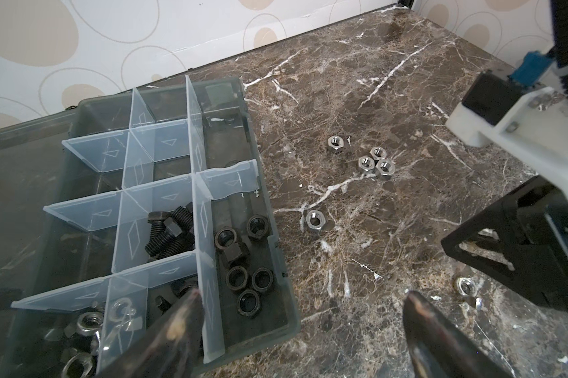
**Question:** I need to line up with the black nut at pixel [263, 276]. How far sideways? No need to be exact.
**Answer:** Left 4 cm

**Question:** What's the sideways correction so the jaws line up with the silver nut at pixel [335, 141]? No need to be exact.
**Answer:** Right 5 cm

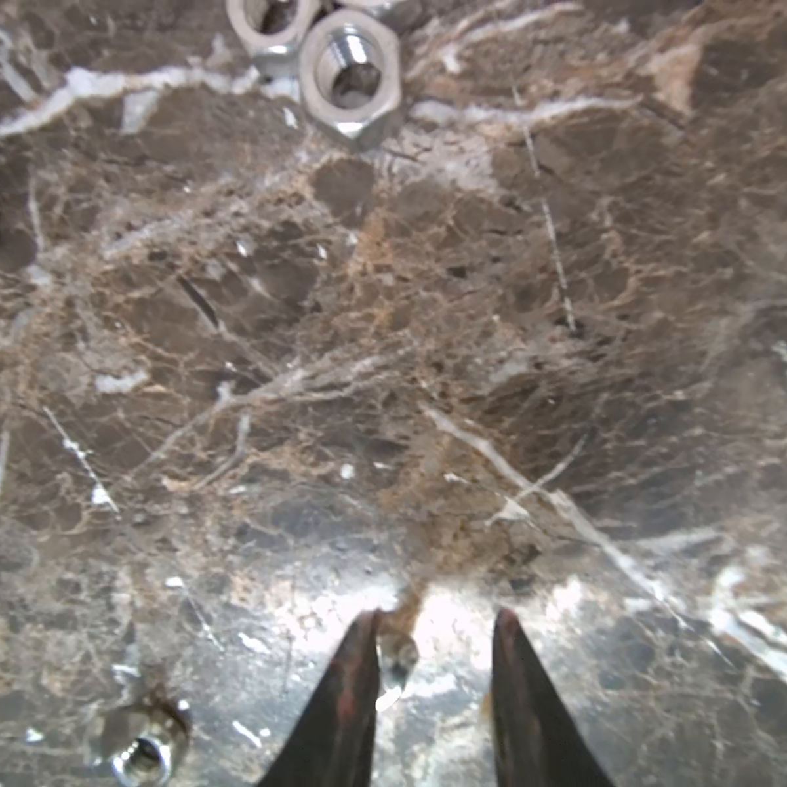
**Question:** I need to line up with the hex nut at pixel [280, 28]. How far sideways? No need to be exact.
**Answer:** Left 4 cm

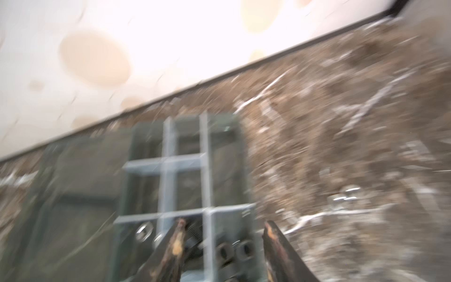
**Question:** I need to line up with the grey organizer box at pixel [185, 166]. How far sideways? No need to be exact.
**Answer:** Left 7 cm

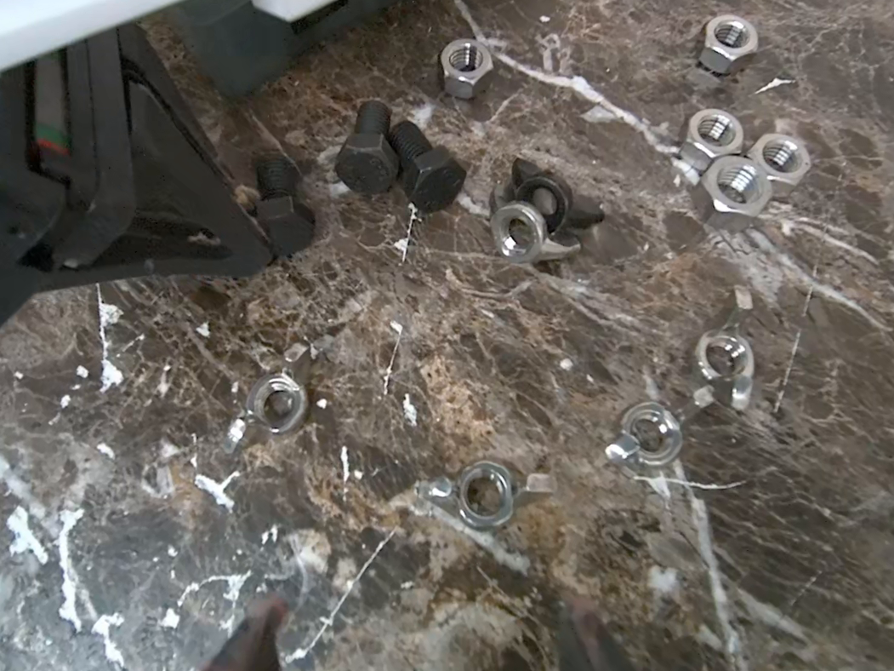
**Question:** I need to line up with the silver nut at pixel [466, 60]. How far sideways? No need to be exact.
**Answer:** Right 2 cm

